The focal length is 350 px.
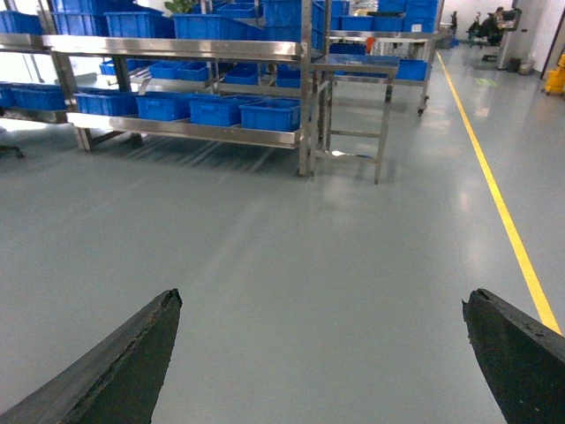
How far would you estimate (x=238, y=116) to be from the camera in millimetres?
2570

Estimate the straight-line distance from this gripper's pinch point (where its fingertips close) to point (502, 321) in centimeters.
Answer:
4.5

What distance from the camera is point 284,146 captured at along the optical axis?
93.40 inches

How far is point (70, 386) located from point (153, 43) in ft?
8.592

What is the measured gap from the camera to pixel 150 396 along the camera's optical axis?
0.085m

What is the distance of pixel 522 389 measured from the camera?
80 mm

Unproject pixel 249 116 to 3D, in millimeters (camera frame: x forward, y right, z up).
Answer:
(2371, -267, 691)

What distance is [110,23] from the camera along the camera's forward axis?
230.0 centimetres

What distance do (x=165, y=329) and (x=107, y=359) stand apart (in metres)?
0.018

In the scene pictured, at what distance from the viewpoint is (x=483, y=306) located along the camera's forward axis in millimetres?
93

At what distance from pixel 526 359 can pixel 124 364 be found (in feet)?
0.283

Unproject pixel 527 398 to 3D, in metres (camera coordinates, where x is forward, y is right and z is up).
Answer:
(0.078, 0.053, -0.040)

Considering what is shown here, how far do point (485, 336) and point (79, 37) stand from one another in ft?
9.887

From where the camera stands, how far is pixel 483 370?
0.304 feet

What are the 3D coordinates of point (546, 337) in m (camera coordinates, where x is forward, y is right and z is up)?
(0.081, 0.059, -0.027)

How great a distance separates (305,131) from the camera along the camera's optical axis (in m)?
2.422

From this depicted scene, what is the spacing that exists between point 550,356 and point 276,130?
93.52 inches

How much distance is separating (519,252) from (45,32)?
11.179 feet

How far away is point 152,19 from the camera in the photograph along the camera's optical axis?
2236mm
